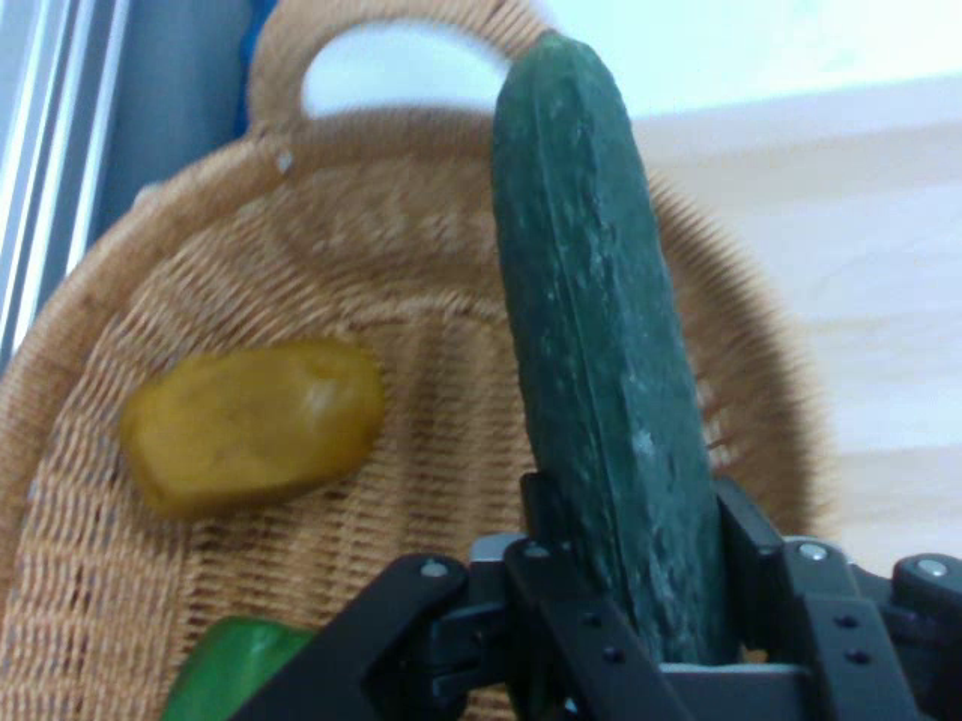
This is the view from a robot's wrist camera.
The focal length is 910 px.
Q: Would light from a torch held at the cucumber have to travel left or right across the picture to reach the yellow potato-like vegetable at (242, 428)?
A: Left
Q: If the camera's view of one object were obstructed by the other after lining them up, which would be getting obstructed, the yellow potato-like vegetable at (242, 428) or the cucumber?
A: The yellow potato-like vegetable
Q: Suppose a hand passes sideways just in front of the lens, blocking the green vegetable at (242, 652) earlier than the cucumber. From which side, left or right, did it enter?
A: Left
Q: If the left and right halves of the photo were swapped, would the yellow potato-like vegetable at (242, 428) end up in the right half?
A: Yes
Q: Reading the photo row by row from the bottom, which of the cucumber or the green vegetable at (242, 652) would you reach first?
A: The green vegetable
